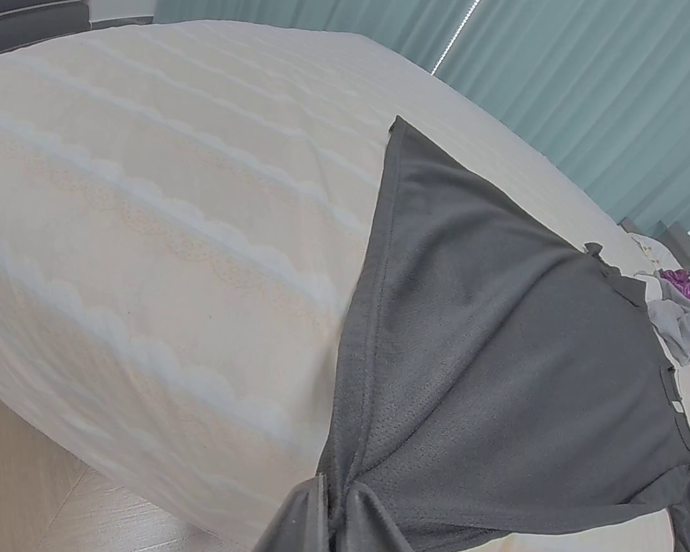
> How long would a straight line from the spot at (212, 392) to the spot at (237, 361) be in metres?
0.018 m
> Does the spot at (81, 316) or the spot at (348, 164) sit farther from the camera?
the spot at (348, 164)
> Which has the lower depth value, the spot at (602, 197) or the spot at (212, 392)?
the spot at (212, 392)
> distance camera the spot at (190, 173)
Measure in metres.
0.199 m
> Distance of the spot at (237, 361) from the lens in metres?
0.145 m
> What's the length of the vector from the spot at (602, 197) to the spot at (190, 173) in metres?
2.046 m
